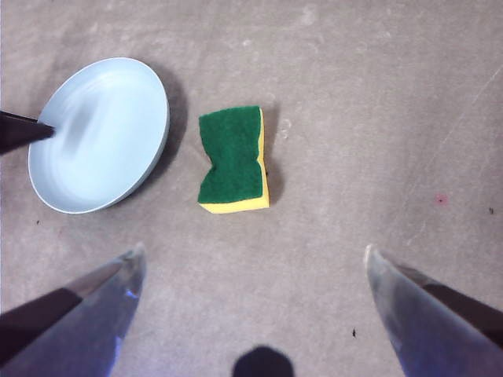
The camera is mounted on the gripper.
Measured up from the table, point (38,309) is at 0.27 meters.
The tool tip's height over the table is 0.20 meters.
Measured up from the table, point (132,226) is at 0.00 meters.
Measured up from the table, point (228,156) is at 0.03 meters.
